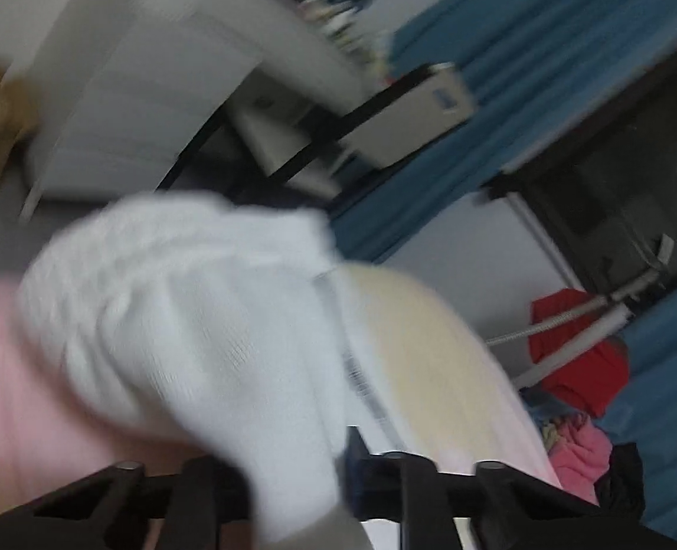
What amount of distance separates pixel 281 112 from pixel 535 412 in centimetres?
152.4

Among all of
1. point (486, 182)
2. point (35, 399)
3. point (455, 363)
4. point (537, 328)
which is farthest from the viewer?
point (486, 182)

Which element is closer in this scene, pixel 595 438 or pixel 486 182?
pixel 595 438

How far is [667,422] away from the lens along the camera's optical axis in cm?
129.9

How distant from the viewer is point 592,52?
4.534 feet

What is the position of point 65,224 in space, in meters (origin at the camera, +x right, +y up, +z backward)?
(-0.737, 0.159, -1.042)

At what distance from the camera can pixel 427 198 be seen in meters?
1.717

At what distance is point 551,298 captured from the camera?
1.332 metres

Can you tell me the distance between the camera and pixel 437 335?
0.536 meters

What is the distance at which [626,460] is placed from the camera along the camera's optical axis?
4.230 feet

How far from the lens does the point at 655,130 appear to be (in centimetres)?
144.7

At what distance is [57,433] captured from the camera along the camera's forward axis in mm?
145

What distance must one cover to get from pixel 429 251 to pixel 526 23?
3.570ft

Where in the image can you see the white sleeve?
(200, 333)

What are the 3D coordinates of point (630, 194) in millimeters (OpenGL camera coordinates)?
(1199, 366, -1515)

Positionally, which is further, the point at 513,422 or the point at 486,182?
the point at 486,182

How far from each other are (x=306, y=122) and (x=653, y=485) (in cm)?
211.8

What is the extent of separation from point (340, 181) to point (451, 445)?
1455 mm
